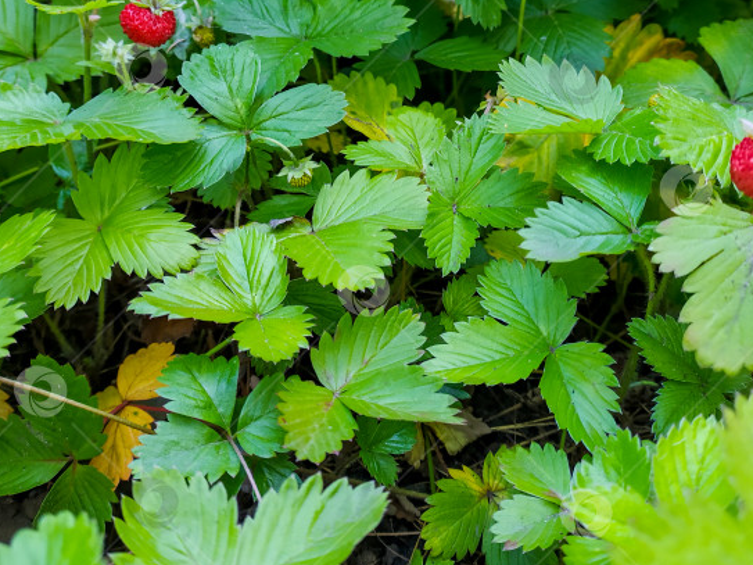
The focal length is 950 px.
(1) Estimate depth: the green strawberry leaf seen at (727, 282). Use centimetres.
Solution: 18.4 cm
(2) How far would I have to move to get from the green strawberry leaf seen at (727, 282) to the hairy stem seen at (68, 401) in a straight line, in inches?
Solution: 5.7 in
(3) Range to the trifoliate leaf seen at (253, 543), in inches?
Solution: 6.7 in
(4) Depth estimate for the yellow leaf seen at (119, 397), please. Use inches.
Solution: 9.3 in
